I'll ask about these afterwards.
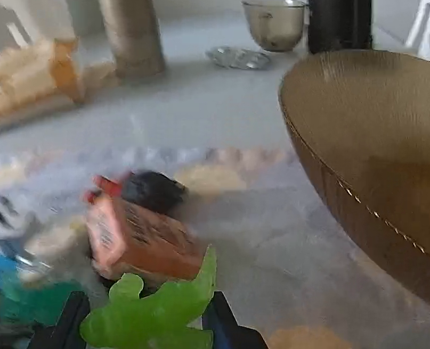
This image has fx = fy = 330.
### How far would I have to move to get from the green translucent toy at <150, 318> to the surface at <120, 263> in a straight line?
Approximately 41 millimeters

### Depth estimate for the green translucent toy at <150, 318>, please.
Approximately 98 millimeters

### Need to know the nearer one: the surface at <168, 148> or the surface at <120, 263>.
The surface at <120, 263>

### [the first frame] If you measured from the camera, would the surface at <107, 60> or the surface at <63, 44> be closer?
The surface at <63, 44>

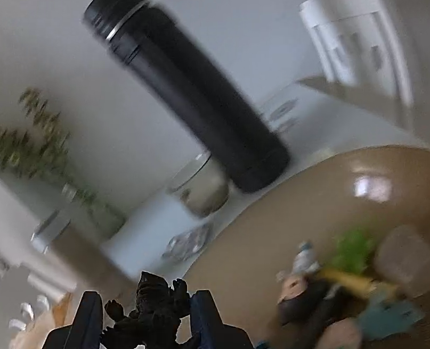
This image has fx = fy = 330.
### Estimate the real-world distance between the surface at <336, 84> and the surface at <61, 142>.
Approximately 796 millimeters

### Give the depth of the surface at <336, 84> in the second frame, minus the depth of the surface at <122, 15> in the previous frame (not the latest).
410 millimeters

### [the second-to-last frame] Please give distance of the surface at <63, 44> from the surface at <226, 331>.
Approximately 412 millimeters

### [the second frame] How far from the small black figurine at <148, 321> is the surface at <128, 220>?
Approximately 926 millimeters

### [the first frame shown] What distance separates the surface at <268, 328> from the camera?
Approximately 150 millimeters

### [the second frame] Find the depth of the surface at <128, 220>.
Approximately 994 millimeters

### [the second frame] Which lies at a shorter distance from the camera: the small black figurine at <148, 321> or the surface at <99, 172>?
The small black figurine at <148, 321>

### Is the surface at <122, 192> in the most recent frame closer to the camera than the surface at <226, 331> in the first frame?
No

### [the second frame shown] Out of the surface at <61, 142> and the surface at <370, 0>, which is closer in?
The surface at <370, 0>

